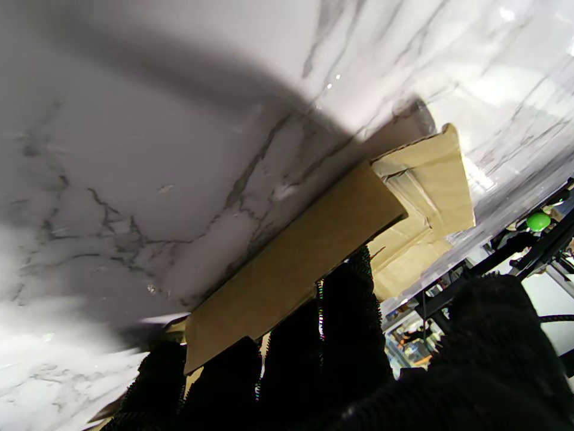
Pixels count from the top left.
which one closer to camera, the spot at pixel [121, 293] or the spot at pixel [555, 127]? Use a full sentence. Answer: Between the spot at pixel [121, 293] and the spot at pixel [555, 127], the one that comes first in depth is the spot at pixel [121, 293].
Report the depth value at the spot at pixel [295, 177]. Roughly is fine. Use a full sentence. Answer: The z-distance from the camera to the spot at pixel [295, 177] is 4 in.
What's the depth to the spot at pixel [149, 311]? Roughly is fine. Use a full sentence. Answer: The depth of the spot at pixel [149, 311] is 5 in.
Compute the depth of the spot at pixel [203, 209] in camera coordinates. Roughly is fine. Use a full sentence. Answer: The camera is separated from the spot at pixel [203, 209] by 4 in.
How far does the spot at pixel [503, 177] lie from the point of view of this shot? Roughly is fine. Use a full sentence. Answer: The camera's distance to the spot at pixel [503, 177] comes out to 12 in.
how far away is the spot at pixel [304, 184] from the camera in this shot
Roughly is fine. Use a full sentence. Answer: The photo places the spot at pixel [304, 184] at a depth of 4 in.
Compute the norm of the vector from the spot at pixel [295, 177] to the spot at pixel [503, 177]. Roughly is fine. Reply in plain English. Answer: Straight-line distance, the spot at pixel [295, 177] to the spot at pixel [503, 177]: 10 in.
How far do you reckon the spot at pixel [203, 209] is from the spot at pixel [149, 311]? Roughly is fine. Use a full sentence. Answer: A string stretched from the spot at pixel [203, 209] to the spot at pixel [149, 311] would measure 2 in.
